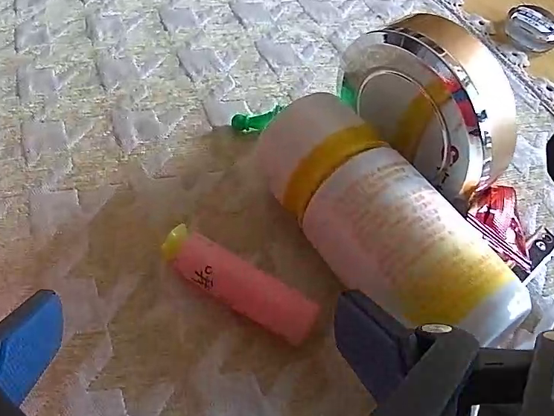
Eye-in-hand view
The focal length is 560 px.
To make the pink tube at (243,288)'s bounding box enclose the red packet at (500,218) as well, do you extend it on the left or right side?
Right.
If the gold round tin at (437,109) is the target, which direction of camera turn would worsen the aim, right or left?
Left.
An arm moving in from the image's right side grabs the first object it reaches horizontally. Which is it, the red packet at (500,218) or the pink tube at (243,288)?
The red packet.
